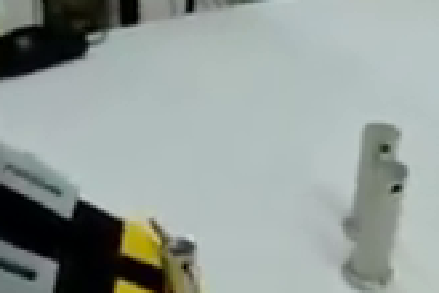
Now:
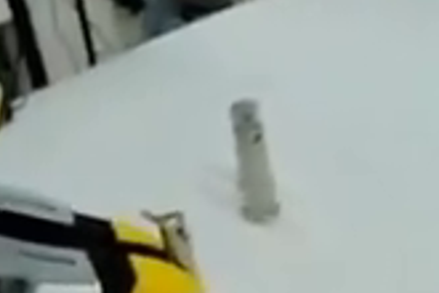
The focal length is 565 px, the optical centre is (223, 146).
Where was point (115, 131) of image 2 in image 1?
[202, 104]
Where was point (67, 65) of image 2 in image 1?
[164, 3]
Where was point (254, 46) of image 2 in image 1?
[379, 37]
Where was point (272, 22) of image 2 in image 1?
[396, 15]
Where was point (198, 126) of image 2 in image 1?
[303, 124]
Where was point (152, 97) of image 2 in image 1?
[254, 70]
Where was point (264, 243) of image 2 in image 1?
out of view
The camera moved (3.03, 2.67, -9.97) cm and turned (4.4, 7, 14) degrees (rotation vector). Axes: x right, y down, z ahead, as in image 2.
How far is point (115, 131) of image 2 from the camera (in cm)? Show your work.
Same point in image 1: (202, 104)
Lens distortion: small
Without the rotation = (202, 104) rotated by (-4.4, -7, -14) degrees = (129, 162)
Disparity in y = 162 - 131 = 31 px
Pixels from centre = 162 - 146 = 16 px
Depth = (focal length · move down - pixels from centre · move ahead) / disparity = (565 · 2.67 - 16 · (-9.97)) / 31 = (1508.55 - (-159.52)) / 31 = 1668.07 / 31 = 53.8 cm
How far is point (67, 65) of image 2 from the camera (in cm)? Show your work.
Same point in image 1: (164, 3)
Lens distortion: too large to triangulate
Depth by eye ≈ 222.9 cm
